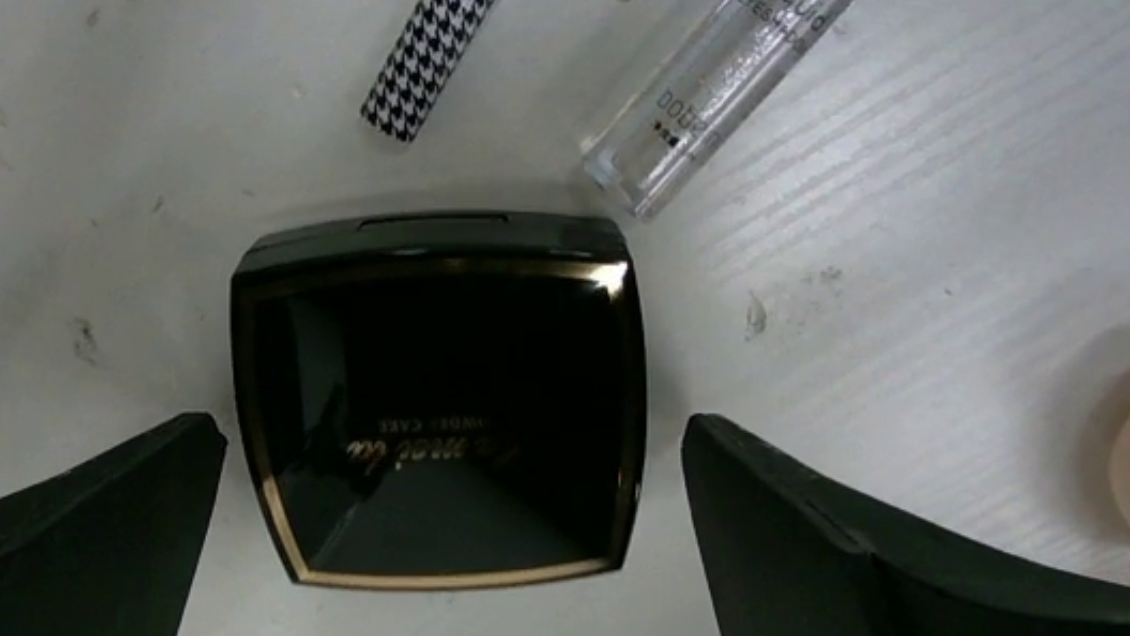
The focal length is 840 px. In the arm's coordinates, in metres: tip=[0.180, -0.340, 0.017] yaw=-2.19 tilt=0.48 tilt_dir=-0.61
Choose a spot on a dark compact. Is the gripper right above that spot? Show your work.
Dark compact: at (439, 377)
Going straight down, the gripper lands at: (462, 432)
Error right in the image: about -0.003 m
Error up in the image: about 0.016 m
Image right, in the arm's axes = (cos(yaw), sin(yaw)) = (cos(-2.19), sin(-2.19)) = (-0.580, -0.814)
Image up, in the arm's axes = (-sin(yaw), cos(yaw)) = (0.814, -0.580)
Move = error right * image right + error up * image up = -0.003 * (-0.580, -0.814) + 0.016 * (0.814, -0.580) = (0.015, -0.007) m
Goal = tip + move = (0.180, -0.340) + (0.015, -0.007) = (0.195, -0.347) m
Distance to move = sqrt(0.015^2 + (-0.007)^2) = 0.017 m
Lined up (within 0.02 m)? 0.017 < 0.02, so yes
